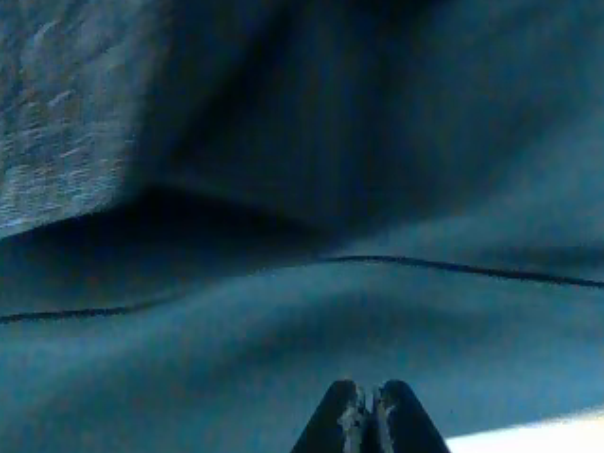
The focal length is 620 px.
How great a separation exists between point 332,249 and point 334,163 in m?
0.02

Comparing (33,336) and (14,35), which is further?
(33,336)

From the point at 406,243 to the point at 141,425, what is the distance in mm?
73

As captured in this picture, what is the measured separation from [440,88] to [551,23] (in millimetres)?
29

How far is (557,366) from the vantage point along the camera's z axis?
151mm

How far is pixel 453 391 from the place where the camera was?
0.15 m

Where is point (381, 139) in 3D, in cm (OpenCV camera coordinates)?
(1.8, -2.0, 13.8)

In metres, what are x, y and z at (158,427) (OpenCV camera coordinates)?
(-0.032, 0.045, 0.147)

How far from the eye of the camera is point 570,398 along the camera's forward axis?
15.3 centimetres

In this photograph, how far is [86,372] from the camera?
147 millimetres

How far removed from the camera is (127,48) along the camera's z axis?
0.14 m

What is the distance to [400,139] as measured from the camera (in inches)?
5.45

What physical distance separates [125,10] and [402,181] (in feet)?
0.23

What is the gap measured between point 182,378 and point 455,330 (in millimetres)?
64

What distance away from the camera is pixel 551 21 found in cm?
13.2

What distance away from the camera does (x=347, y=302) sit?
5.62 inches

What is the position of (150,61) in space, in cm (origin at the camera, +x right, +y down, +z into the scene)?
(-3.3, -3.7, 13.9)

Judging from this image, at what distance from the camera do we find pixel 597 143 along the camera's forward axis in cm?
13.9
